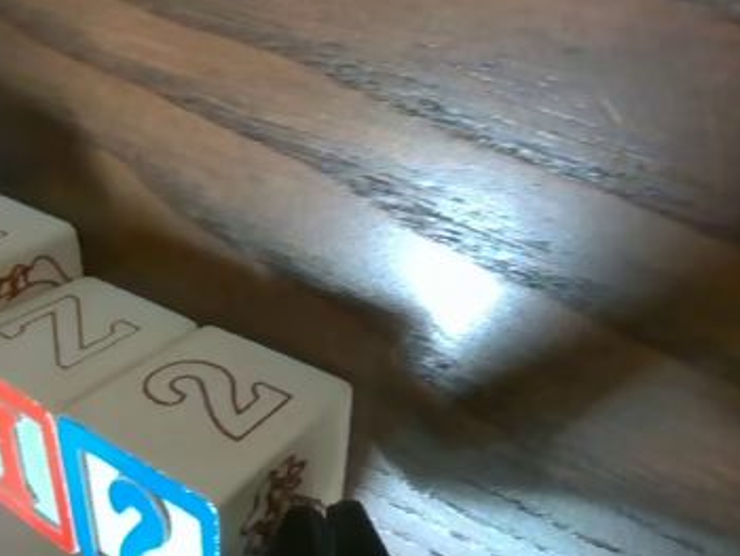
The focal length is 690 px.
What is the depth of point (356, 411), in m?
0.097
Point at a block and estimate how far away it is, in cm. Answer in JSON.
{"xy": [206, 440], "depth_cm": 8.7}
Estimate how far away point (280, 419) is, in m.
0.091
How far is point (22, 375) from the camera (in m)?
0.099
